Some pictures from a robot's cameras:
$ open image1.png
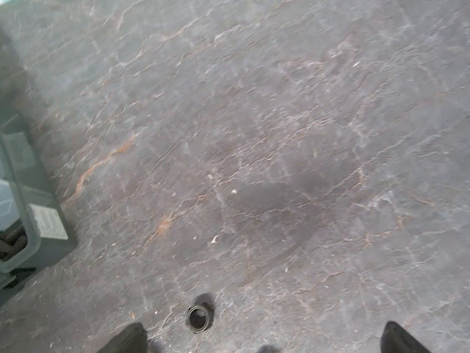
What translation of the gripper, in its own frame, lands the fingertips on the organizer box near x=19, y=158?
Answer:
Left by 23.0cm, up by 1.6cm, forward by 16.6cm
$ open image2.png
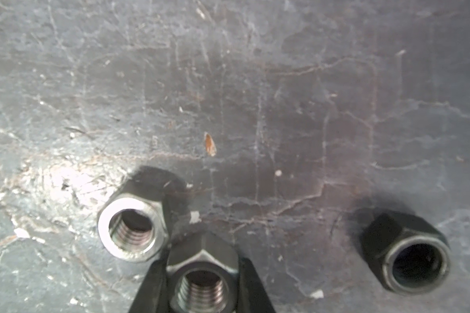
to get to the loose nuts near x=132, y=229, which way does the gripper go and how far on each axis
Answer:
Left by 2.3cm, up by 1.6cm, forward by 0.7cm
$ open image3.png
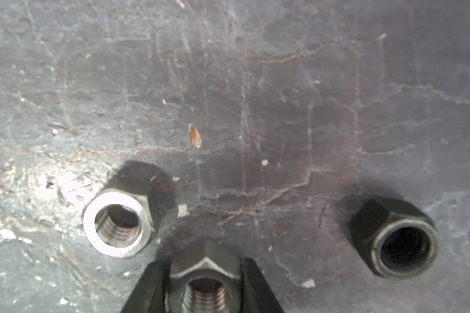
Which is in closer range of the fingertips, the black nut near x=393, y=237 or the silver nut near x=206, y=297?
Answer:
The silver nut
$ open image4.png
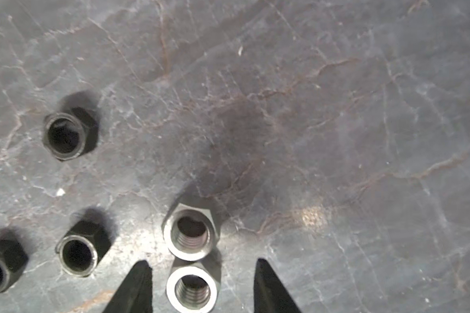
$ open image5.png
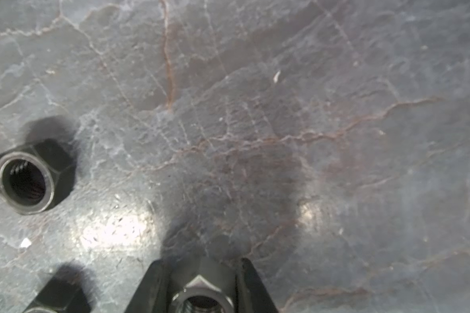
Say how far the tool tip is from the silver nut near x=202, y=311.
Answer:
1.1cm
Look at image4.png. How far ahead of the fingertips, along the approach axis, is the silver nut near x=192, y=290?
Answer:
2.2cm
